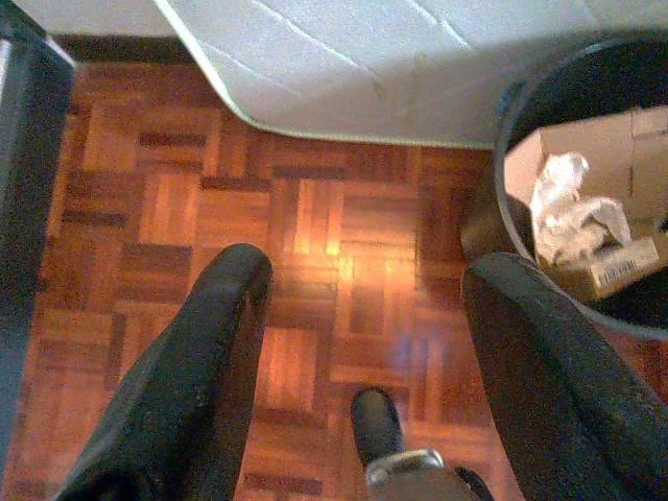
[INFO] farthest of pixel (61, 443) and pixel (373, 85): pixel (61, 443)
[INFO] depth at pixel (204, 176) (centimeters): 73.3
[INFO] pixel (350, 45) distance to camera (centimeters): 46.5
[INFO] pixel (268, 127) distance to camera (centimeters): 69.7
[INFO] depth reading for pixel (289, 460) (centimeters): 64.9
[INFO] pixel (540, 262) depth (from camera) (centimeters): 52.1
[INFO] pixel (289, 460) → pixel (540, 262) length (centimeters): 46.1
